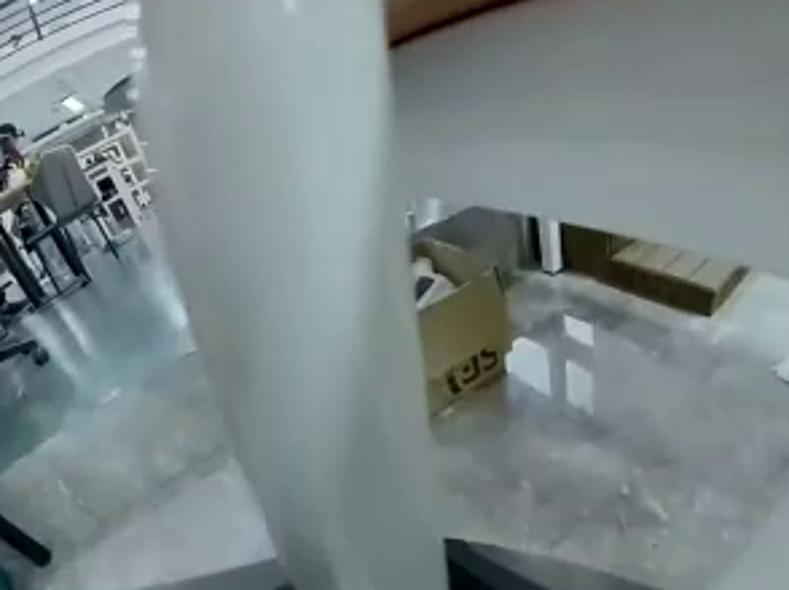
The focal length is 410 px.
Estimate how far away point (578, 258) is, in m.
1.345
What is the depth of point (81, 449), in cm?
83.4
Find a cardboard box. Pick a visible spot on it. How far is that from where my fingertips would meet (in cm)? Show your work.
Where the fingertips would meet: at (408, 538), depth ≈ 10.7 cm
Cardboard box: at (465, 331), depth ≈ 88.8 cm
Forward = object depth - fingertip depth = 88.8 - 10.7 = 78.1 cm
Right of the fingertips ≈ 7.6 cm
Down from the fingertips ≈ -8.9 cm
Distance = √(forward² + right² + down²) = √(78.1² + 7.6² + (-8.9)²) = 79.0 cm
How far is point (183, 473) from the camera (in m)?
1.013
